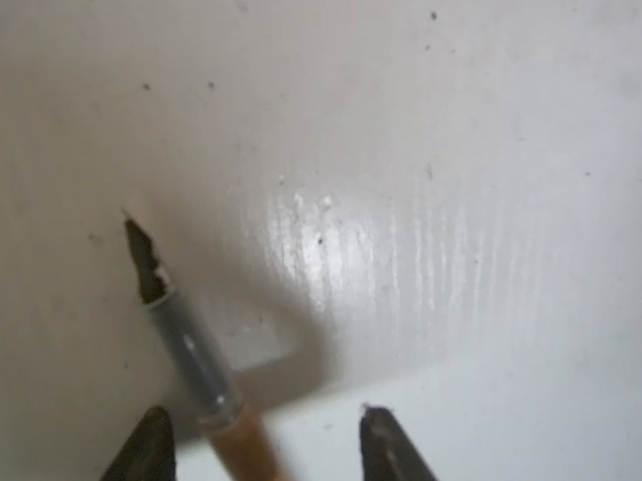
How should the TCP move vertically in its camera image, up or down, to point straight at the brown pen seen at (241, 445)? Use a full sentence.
In the wrist camera image, pointing straight at the brown pen seen at (241, 445) requires the gripper to move down.
